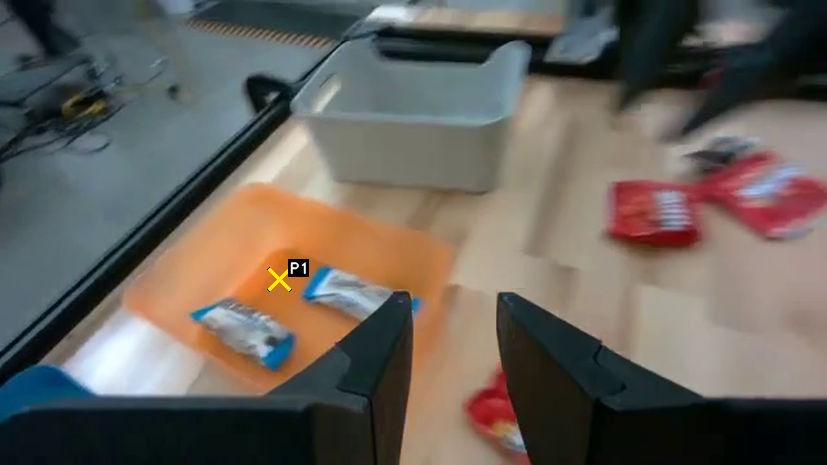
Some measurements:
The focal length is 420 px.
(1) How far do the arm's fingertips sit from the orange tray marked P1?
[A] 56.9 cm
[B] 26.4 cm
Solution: [B]
